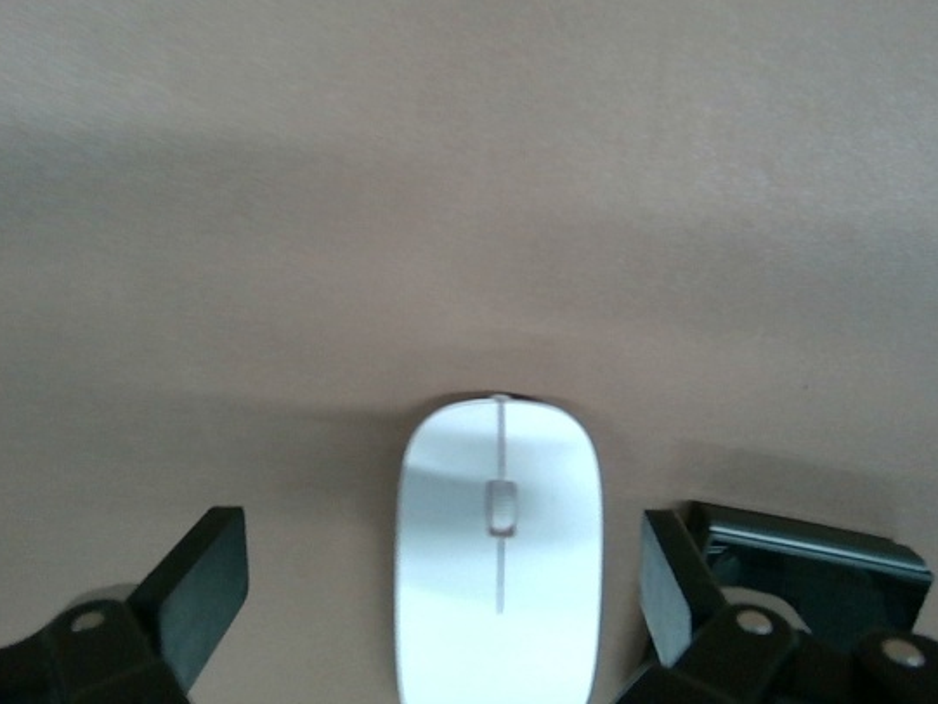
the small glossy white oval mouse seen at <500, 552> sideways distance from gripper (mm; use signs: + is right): +14
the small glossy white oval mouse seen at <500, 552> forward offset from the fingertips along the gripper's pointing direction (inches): 0.7
